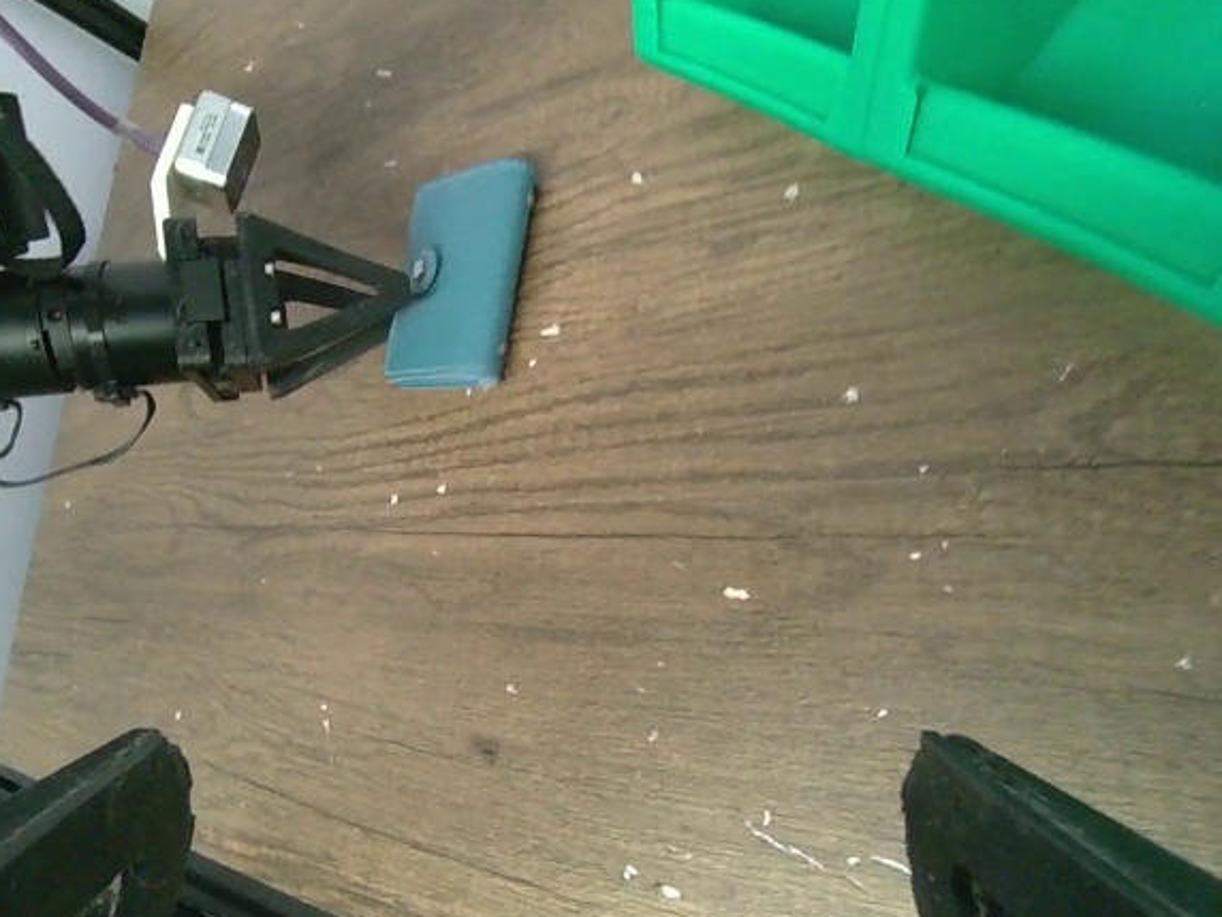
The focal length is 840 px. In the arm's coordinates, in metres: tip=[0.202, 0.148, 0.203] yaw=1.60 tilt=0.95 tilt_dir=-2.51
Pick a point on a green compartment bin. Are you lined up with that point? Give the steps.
Green compartment bin: pixel (1043, 97)
Spot straight below the gripper: (964, 760)
Gap right in the picture ≈ 0.052 m
Gap up in the picture ≈ 0.197 m
Picture right, in the arm's axes = (cos(yaw), sin(yaw)) = (cos(1.60), sin(1.60)) = (-0.029, 1.000)
Picture up, in the arm's axes = (-sin(yaw), cos(yaw)) = (-1.000, -0.029)
Move = gap right · picture right + gap up · picture up = 0.052 · (-0.029, 1.000) + 0.197 · (-1.000, -0.029) = (-0.199, 0.046) m
Target = tip + move = (0.202, 0.148) + (-0.199, 0.046) = (0.003, 0.194) m
Distance to move = √((-0.199)² + 0.046²) = 0.204 m
Lined up (within 0.02 m)? 0.204 ≥ 0.02, so no
